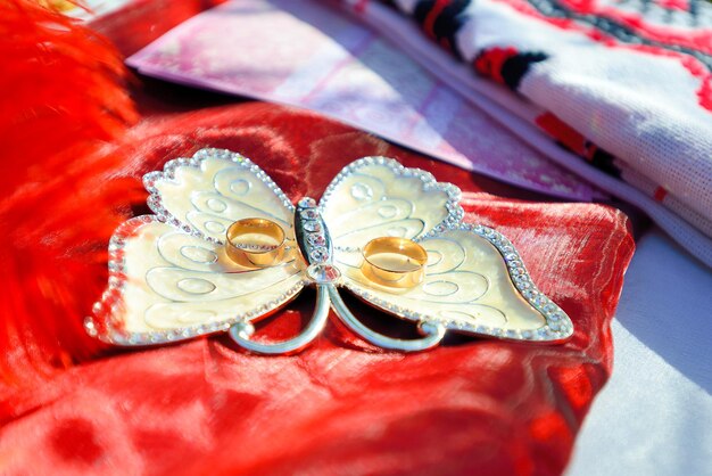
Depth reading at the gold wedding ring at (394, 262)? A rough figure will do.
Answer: Looks like 0.36 m.
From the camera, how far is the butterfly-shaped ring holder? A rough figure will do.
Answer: It's about 0.35 m away.
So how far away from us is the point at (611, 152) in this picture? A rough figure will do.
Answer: Its depth is about 0.43 m.
